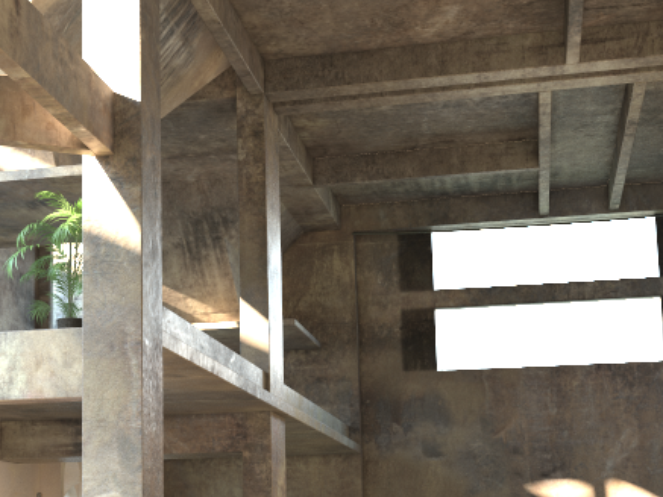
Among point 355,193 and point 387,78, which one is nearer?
point 387,78

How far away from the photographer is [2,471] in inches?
815

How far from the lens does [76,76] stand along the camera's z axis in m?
12.2

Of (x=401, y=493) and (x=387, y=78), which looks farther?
(x=401, y=493)

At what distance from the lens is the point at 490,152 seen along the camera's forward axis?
1016 inches

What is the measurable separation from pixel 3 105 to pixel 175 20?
610 centimetres

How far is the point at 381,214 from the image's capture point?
29.7 meters

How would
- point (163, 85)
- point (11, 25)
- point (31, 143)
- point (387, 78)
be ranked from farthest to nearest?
1. point (387, 78)
2. point (163, 85)
3. point (31, 143)
4. point (11, 25)

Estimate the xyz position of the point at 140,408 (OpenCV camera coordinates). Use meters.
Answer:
(-1.83, 1.53, 12.61)

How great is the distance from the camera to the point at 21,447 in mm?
20285

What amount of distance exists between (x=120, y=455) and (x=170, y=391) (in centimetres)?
467

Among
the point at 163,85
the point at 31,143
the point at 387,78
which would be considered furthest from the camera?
the point at 387,78

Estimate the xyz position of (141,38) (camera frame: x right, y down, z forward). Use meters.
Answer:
(-1.92, -2.11, 13.48)

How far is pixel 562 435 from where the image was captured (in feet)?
93.3

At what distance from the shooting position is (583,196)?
29158 millimetres

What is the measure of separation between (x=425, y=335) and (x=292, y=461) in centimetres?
400

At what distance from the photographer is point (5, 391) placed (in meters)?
13.3

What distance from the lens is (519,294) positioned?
29.2m

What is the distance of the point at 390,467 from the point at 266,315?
9.67 meters

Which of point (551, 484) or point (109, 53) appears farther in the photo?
point (551, 484)

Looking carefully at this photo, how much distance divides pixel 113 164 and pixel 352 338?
16465mm

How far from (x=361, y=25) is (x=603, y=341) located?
39.1 metres

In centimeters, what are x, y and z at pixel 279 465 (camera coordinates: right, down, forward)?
(-79, 333, 2026)
